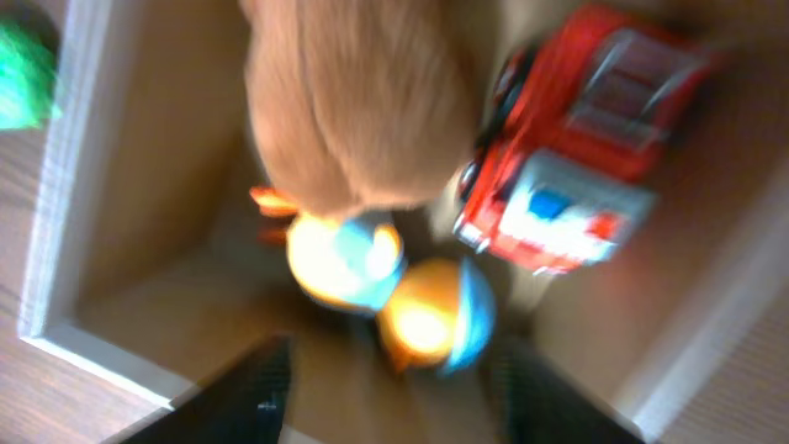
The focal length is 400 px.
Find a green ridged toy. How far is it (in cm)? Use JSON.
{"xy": [28, 65], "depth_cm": 20.0}
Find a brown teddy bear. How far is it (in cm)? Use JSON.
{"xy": [365, 104], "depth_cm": 12.4}
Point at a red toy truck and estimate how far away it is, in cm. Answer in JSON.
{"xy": [593, 98], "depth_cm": 13.3}
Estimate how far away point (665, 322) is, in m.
0.117
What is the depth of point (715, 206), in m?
0.118
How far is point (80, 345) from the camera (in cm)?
13.9
